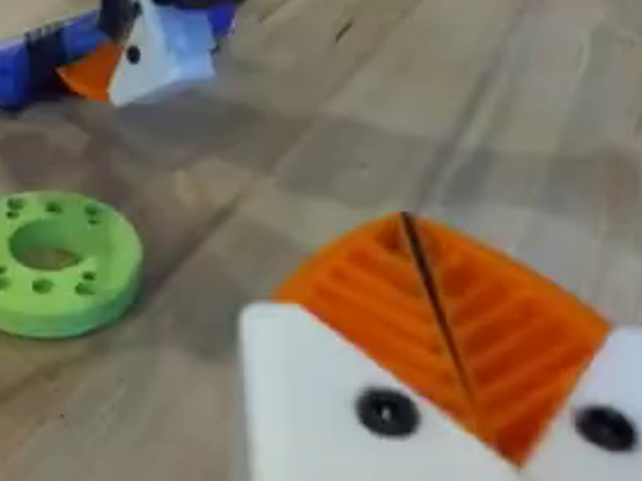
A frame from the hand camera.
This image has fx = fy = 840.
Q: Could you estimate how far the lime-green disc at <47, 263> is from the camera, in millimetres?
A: 397
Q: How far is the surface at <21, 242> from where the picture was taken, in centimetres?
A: 39.2
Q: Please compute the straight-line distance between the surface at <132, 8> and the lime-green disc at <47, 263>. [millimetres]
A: 141
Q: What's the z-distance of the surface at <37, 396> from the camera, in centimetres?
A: 34.0
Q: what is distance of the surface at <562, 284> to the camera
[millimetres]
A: 481
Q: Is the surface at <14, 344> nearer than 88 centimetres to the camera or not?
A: yes
